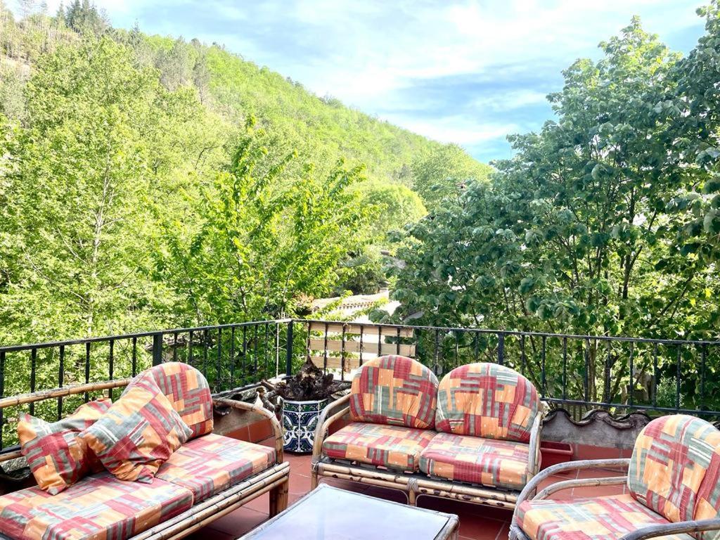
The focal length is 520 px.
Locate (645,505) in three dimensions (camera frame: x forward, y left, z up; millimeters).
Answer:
(2111, -1167, -966)

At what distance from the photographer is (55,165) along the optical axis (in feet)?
38.8

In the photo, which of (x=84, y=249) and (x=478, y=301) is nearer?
(x=478, y=301)

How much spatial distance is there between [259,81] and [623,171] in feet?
138

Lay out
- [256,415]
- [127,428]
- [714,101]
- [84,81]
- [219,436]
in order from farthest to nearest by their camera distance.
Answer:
[84,81], [714,101], [256,415], [219,436], [127,428]

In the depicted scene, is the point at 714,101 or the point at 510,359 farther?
the point at 510,359

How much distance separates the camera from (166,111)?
821 inches

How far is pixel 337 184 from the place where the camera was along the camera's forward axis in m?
7.94

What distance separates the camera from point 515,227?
564 centimetres

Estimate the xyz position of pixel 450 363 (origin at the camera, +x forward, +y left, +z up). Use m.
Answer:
(6.10, -1.07, -1.11)

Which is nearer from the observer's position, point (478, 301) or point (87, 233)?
point (478, 301)

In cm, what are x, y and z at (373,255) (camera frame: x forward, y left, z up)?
(2531, -64, 71)

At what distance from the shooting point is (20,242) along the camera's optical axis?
10.4 m

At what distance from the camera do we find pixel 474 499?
8.27 ft

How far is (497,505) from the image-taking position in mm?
2480

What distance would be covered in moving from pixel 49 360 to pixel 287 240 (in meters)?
5.52

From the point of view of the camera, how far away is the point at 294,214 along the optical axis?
7.81 metres

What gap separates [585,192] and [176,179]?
531 inches

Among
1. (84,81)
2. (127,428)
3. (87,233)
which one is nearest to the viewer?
(127,428)

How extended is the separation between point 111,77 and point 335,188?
15.0 metres

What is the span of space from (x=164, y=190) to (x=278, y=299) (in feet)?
33.2

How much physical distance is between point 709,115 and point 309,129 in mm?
30357

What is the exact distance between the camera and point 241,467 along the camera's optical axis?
8.05 ft
